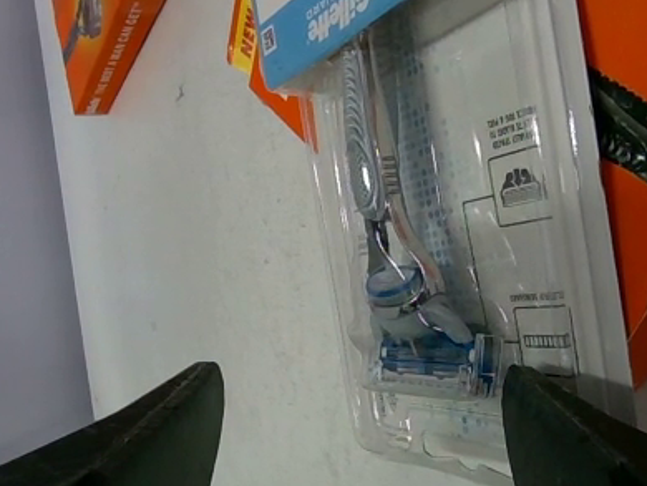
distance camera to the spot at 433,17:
15.0 cm
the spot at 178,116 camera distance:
39.8 cm
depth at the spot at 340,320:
25.7 cm
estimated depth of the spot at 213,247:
37.2 cm
